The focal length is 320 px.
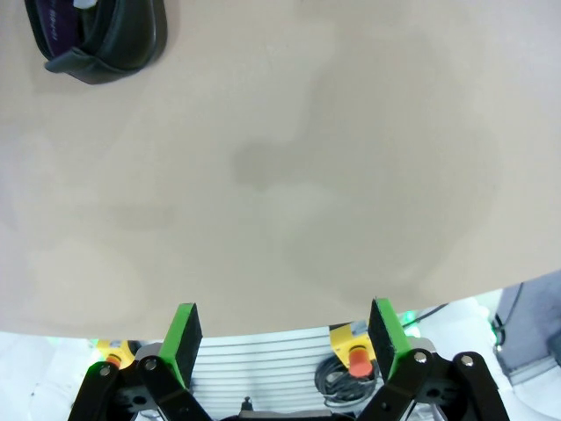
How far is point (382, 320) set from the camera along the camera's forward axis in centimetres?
11.7

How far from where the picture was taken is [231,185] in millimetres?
276

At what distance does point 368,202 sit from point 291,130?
0.314ft

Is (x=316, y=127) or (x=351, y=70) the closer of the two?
(x=351, y=70)

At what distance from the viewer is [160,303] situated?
353mm

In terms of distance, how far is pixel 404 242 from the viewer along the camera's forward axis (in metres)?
0.301

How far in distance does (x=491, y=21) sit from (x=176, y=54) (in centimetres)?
26.4

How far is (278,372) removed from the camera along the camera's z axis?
25.02 inches

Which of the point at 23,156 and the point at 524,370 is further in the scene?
the point at 524,370

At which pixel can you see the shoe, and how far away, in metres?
(97, 36), 0.139 metres

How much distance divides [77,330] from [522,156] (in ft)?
2.038

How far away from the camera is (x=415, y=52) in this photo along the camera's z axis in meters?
0.215

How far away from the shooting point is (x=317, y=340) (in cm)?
57.8

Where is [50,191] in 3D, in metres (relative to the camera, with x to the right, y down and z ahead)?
(-0.249, -0.022, 0.282)

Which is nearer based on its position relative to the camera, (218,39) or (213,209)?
(218,39)

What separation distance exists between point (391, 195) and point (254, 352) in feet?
1.531

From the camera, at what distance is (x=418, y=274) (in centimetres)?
32.2

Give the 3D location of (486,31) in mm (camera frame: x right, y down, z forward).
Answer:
(174, -153, 199)
